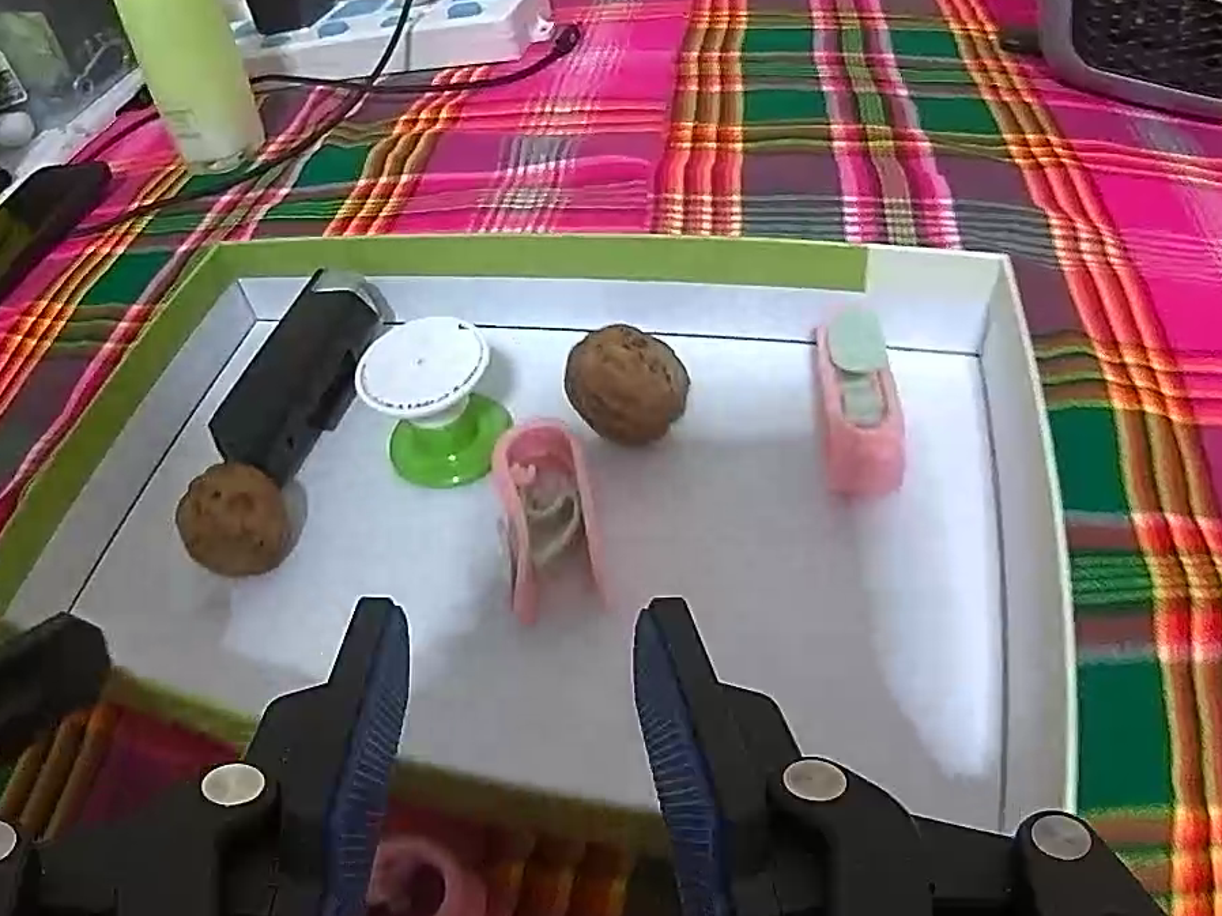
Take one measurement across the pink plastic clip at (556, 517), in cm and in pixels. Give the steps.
Physical size ≈ 2.1 cm
Endpoints: (503, 526), (593, 511)
Size in the image = sqrt((593 - 503)^2 + (526 - 511)^2) = 91 px
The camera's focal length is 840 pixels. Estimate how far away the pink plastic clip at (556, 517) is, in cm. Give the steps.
Distance = focal length * physical size / size in the image = 840 * 2.1 / 91 = 19.4 cm
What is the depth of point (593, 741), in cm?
16.2
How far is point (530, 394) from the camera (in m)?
0.234
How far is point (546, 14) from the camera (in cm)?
44.2
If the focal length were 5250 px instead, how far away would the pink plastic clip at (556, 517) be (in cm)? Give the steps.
Distance = focal length * physical size / size in the image = 5250 * 2.1 / 91 = 121.2 cm
